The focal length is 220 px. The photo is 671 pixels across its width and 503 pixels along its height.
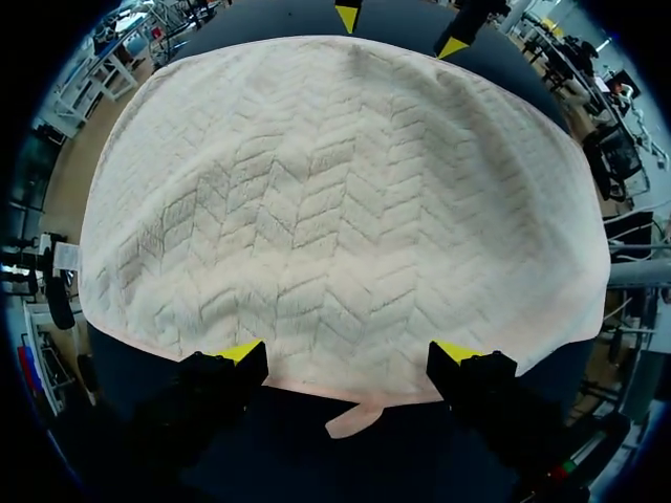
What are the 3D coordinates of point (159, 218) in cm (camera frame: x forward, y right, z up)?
(11.9, -13.5, 3.0)

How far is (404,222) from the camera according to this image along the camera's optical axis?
131mm

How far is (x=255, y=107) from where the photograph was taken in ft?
0.42

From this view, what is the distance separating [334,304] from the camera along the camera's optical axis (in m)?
0.12

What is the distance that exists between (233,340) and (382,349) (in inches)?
3.50

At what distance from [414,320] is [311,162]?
0.12m

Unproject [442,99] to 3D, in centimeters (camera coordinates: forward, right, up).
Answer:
(14.2, 8.6, 14.0)

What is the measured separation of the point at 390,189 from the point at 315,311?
0.284ft

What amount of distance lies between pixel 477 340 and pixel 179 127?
0.29 meters

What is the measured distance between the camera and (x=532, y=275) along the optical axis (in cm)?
13.8

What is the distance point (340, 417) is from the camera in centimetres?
11.4

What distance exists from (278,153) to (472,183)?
138 millimetres

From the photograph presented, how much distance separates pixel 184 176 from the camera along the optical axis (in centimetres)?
12.1

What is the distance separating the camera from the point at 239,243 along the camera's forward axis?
4.77 inches

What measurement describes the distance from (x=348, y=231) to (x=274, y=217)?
0.04m

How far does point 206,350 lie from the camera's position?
0.377 feet

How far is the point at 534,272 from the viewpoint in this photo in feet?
0.45

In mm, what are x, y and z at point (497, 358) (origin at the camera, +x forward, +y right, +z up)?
(67, 61, -40)
